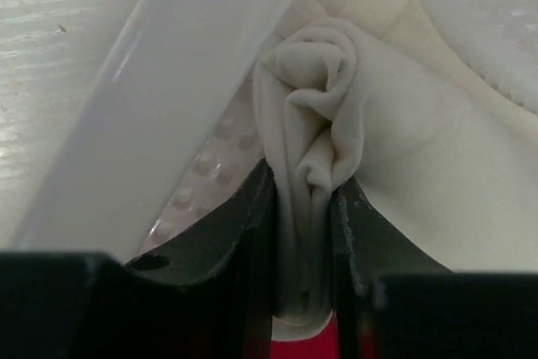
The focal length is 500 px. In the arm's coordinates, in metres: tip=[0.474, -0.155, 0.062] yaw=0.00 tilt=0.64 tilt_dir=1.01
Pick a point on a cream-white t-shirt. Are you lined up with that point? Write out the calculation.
Cream-white t-shirt: pixel (472, 162)
Spot straight below the gripper: (309, 172)
Offset right in the image ≈ 0.059 m
Offset up in the image ≈ -0.006 m
Image right, in the arm's axes = (cos(yaw), sin(yaw)) = (cos(0.00), sin(0.00)) = (1.000, 0.000)
Image up, in the arm's axes = (-sin(yaw), cos(yaw)) = (0.000, 1.000)
Move = offset right × image right + offset up × image up = 0.059 × (1.000, 0.000) + (-0.006) × (0.000, 1.000) = (0.059, -0.006) m
Target = tip + move = (0.474, -0.155) + (0.059, -0.006) = (0.533, -0.161) m
Length of the move = √(0.059² + (-0.006)²) = 0.059 m
Lined up (within 0.02 m)? 0.059 ≥ 0.02, so no
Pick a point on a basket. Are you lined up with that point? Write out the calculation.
Basket: pixel (166, 86)
Spot straight below the gripper: (309, 172)
Offset right in the image ≈ -0.036 m
Offset up in the image ≈ 0.018 m
Image right, in the arm's axes = (cos(yaw), sin(yaw)) = (cos(0.00), sin(0.00)) = (1.000, 0.000)
Image up, in the arm's axes = (-sin(yaw), cos(yaw)) = (0.000, 1.000)
Move = offset right × image right + offset up × image up = -0.036 × (1.000, 0.000) + 0.018 × (0.000, 1.000) = (-0.036, 0.018) m
Target = tip + move = (0.474, -0.155) + (-0.036, 0.018) = (0.438, -0.137) m
Length of the move = √((-0.036)² + 0.018²) = 0.040 m
Lined up (within 0.02 m)? 0.040 ≥ 0.02, so no
